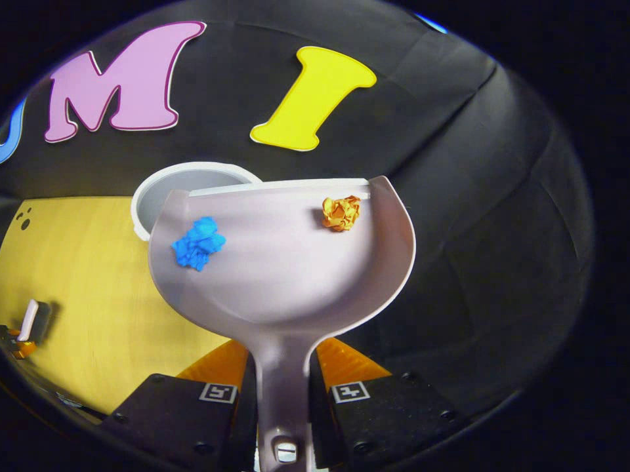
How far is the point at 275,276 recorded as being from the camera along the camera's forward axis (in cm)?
16.9

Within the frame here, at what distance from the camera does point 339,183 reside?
7.86 inches

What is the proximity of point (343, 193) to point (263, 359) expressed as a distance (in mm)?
171

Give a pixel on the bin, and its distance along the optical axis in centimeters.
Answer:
(188, 180), 30.4 centimeters

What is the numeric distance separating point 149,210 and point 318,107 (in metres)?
0.334

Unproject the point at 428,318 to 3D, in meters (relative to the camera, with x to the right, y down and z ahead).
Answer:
(0.331, 0.253, 0.485)

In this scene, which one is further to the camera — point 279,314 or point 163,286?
point 279,314

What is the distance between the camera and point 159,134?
0.847ft

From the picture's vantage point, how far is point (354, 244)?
0.186m

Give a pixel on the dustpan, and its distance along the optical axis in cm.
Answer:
(280, 262), 17.5 cm

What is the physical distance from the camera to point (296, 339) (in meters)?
0.114

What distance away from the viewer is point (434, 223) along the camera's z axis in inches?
18.25

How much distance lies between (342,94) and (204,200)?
0.288 meters

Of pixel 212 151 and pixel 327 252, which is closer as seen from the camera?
pixel 327 252

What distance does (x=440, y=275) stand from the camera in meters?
0.467

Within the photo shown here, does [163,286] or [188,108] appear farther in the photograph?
[188,108]

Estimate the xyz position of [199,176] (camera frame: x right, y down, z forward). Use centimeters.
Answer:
(-20.0, -12.4, 31.5)

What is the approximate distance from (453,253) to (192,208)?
0.541 meters

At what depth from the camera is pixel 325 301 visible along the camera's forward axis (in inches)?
6.38
